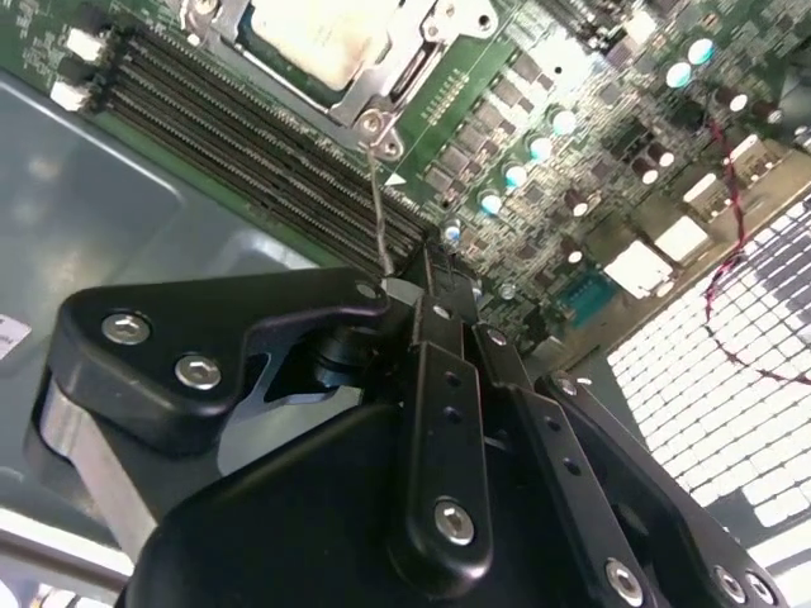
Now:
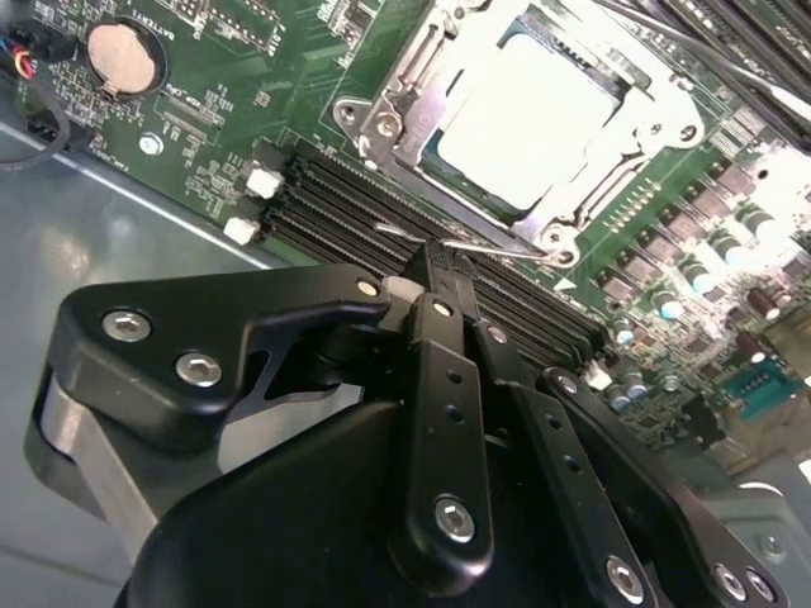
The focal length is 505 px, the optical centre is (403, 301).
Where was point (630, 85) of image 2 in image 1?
out of view
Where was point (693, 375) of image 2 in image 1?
[529, 284]
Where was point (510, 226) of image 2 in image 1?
[328, 108]
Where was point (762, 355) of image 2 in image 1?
[578, 256]
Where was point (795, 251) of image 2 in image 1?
[599, 152]
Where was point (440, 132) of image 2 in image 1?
[252, 7]
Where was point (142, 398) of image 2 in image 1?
on the gripper
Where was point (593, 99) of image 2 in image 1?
out of view
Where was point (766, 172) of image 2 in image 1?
[560, 69]
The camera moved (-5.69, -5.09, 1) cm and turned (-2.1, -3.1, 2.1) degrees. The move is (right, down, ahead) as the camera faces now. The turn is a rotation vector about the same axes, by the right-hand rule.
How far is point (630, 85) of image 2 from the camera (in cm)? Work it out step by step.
In image 1: out of view, so can't triangulate
Depth: about 14.9 cm
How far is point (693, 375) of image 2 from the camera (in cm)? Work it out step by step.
In image 1: (529, 284)
Lens distortion: small
With the camera's turn undone = (529, 284) rotated by (2.1, 3.1, -2.1) degrees = (558, 260)
Parallax in x = 558 - 693 = -135 px
Pixels from centre = 558 - 403 = 155 px
Depth = (focal length * move right - pixels from centre * move ahead) / parallax = (505 * (-5.69) - 155 * 1) / (-135) = (-2873.45 - 155) / (-135) = -3028.45 / (-135) = 22.4 cm
